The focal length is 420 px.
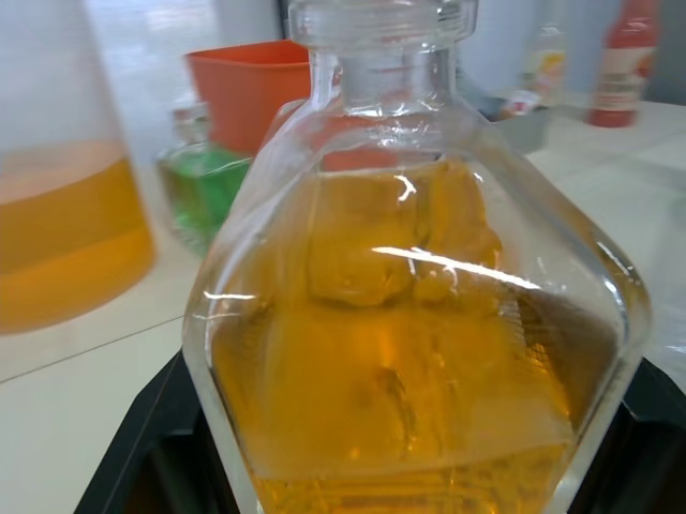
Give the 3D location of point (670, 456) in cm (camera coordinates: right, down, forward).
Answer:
(4.8, 2.9, 6.0)

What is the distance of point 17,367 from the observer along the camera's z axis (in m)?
0.274

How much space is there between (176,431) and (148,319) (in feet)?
0.907

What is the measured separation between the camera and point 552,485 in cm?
6.8

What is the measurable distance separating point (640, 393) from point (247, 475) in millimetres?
63

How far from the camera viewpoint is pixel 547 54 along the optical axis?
0.588m

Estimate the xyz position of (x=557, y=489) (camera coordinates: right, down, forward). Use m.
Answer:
(0.035, 0.038, 0.066)

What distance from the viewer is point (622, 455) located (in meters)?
0.064

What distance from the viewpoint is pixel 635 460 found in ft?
0.207

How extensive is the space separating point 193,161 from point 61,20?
11.6cm

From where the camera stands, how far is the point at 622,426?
0.063m

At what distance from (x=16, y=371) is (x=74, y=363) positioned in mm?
37

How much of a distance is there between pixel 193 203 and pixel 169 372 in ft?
0.919

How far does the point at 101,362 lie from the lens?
273mm

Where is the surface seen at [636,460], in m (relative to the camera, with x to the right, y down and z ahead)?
(0.045, 0.031, 0.063)

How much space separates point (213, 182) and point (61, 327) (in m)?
0.156

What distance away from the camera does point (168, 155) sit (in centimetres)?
34.7

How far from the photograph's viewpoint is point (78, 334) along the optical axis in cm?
29.9
